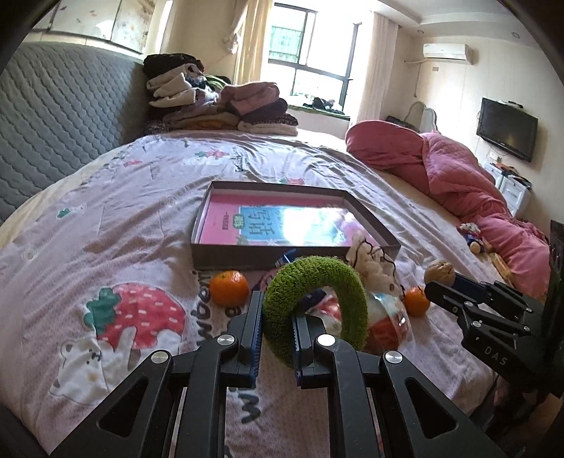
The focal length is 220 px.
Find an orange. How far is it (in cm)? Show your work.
Pixel: (228, 286)
Edges: (226, 271), (231, 307)
Apparent size = sqrt((231 - 226)^2 + (307 - 271)^2) = 36 px
Real size ≈ 3.7 cm
Distance from the camera = focal length * real size / apparent size = 220 * 3.7 / 36 = 22.6 cm
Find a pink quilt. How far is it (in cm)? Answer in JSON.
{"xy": [433, 162], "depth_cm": 69.2}
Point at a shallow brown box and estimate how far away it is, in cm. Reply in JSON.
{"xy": [210, 255], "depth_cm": 25.1}
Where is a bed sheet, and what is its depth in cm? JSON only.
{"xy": [108, 242], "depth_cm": 25.5}
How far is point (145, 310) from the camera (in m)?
0.182
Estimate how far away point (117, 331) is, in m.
0.156
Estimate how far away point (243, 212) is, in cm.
38.5
